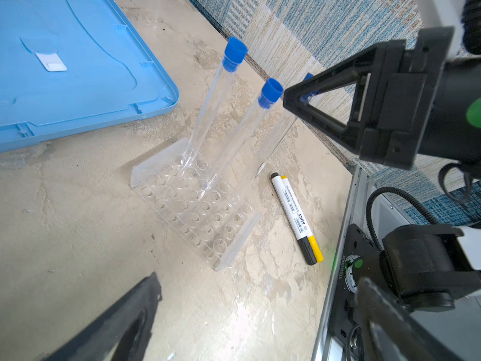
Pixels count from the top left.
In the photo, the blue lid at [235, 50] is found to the left of the gripper.
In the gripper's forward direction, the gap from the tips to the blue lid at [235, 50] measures 12.1 centimeters.
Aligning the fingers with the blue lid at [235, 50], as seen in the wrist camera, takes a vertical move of 9.7 centimeters up.
